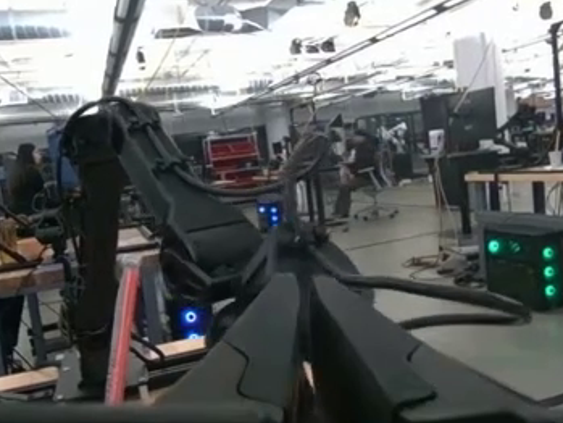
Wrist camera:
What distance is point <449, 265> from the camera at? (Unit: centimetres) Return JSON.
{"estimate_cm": 391}

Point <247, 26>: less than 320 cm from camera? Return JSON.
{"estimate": false}

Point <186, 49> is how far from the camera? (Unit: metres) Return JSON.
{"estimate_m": 5.19}

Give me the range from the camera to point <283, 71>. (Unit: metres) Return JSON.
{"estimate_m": 5.39}

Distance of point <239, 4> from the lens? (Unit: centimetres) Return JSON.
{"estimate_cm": 517}

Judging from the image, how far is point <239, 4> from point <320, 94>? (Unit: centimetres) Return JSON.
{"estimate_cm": 121}

